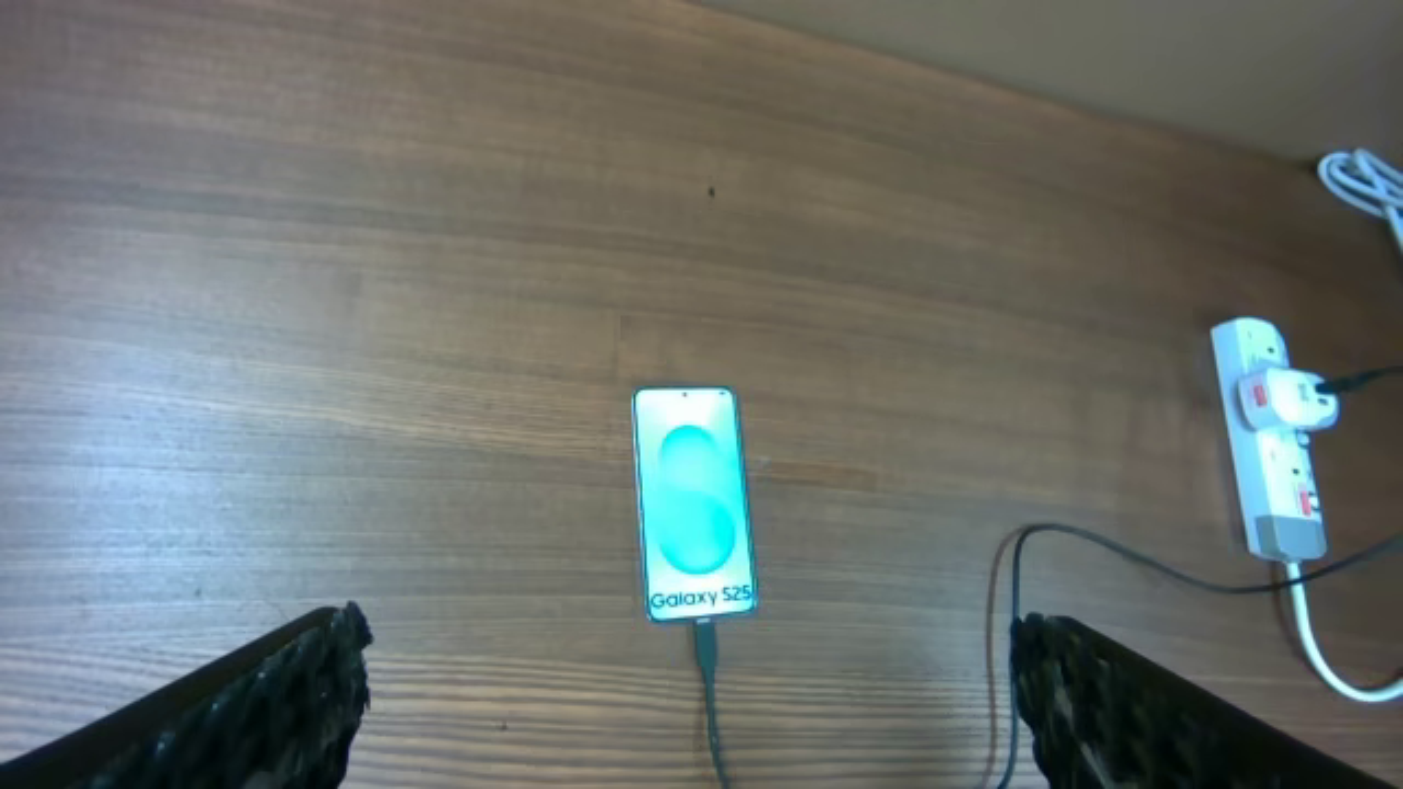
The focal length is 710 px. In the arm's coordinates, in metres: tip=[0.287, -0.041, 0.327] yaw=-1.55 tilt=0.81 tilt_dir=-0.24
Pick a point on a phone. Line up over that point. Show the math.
Phone: pixel (689, 459)
Spot straight below the gripper: (543, 631)
Gap right in the picture ≈ 0.084 m
Gap up in the picture ≈ 0.106 m
Picture right, in the arm's axes = (cos(yaw), sin(yaw)) = (cos(-1.55), sin(-1.55)) = (0.021, -1.000)
Picture up, in the arm's axes = (-sin(yaw), cos(yaw)) = (1.000, 0.021)
Move = gap right * picture right + gap up * picture up = 0.084 * (0.021, -1.000) + 0.106 * (1.000, 0.021) = (0.108, -0.082) m
Target = tip + move = (0.287, -0.041) + (0.108, -0.082) = (0.395, -0.123) m
Distance to move = sqrt(0.108^2 + (-0.082)^2) = 0.136 m
Lined up before the move (within 0.02 m)? 0.136 >= 0.02, so no
